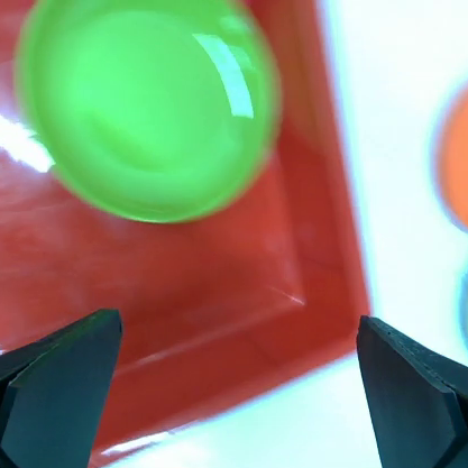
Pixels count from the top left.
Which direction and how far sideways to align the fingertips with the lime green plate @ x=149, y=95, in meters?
0.060 m left to line up with the lime green plate @ x=149, y=95.
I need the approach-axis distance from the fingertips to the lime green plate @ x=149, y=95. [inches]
7.0 in forward.
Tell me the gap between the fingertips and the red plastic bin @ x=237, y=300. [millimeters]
I'd put it at 189 mm.
